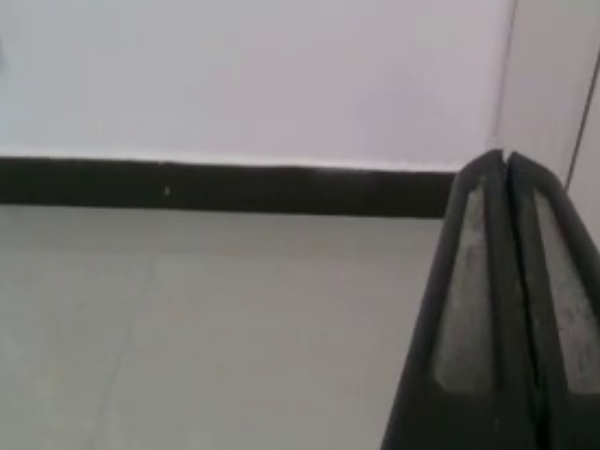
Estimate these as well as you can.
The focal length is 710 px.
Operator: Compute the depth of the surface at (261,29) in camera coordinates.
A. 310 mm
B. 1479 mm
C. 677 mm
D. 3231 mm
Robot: C
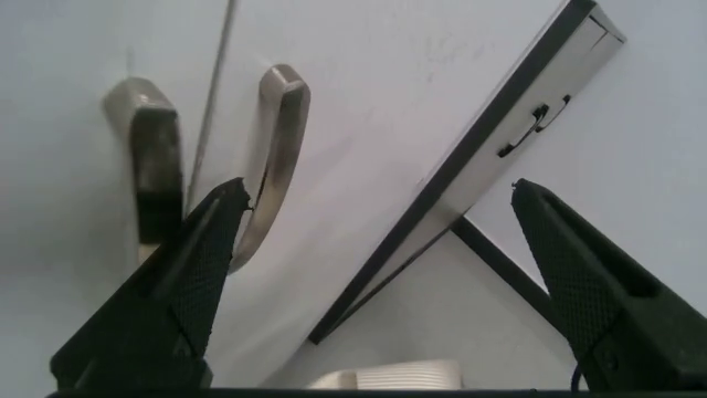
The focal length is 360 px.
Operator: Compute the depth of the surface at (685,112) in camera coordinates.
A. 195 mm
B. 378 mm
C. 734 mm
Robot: C
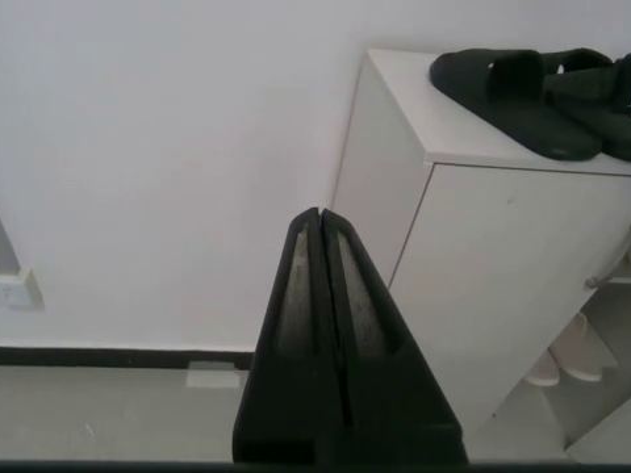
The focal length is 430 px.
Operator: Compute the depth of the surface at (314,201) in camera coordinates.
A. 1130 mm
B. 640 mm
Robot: B
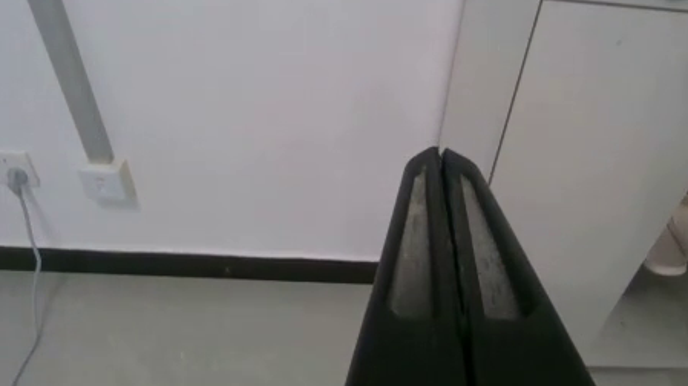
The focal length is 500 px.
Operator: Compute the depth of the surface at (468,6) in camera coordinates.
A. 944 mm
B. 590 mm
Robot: B
